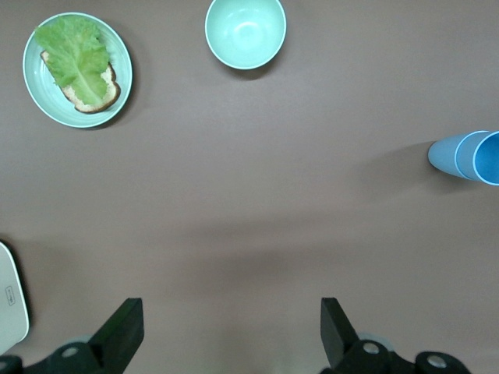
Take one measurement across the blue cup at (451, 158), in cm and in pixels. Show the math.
Physical size ≈ 6.7 cm
Opposite edges: (446, 172), (460, 134)
Size in the image = √((460 - 446)² + (172 - 134)²) = 40 px
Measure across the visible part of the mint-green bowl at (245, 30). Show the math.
Physical size ≈ 13.3 cm
Opposite edges: (206, 34), (284, 34)
Size in the image = 284 - 206 = 78 px
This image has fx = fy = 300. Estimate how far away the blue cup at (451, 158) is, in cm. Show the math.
Distance = focal length · physical size / size in the image = 300 · 6.7 / 40 = 50.2 cm
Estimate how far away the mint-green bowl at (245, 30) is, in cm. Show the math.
Distance = focal length · physical size / size in the image = 300 · 13.3 / 78 = 51.2 cm
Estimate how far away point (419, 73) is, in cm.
55.1
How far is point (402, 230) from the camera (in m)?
0.597
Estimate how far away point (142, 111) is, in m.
0.576
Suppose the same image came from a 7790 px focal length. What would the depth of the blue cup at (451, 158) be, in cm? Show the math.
Distance = focal length · physical size / size in the image = 7790 · 6.7 / 40 = 1304.8 cm
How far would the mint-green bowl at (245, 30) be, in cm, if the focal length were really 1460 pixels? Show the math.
Distance = focal length · physical size / size in the image = 1460 · 13.3 / 78 = 248.9 cm
